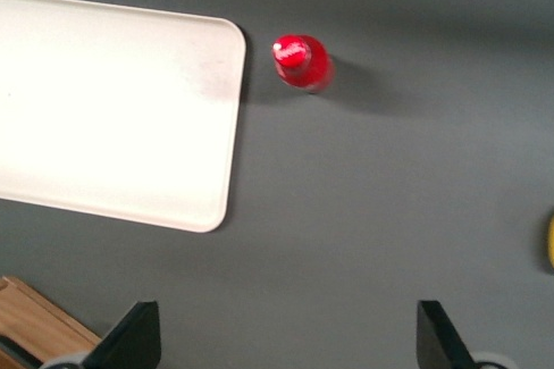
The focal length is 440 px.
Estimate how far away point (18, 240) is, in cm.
57.6
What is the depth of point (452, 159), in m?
0.525
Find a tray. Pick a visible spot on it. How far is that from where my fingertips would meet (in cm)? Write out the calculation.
Where the fingertips would meet: pixel (283, 310), depth ≈ 15.5 cm
Tray: pixel (95, 107), depth ≈ 54.9 cm
Forward = object depth - fingertip depth = 54.9 - 15.5 = 39.4 cm
Right of the fingertips ≈ -26.1 cm
Down from the fingertips ≈ -11.9 cm
Distance = sqrt(forward^2 + right^2 + down^2) = sqrt(39.4^2 + (-26.1)^2 + (-11.9)^2) = 48.7 cm
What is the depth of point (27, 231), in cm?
57.4
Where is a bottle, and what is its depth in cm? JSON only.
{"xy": [301, 64], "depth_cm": 35.5}
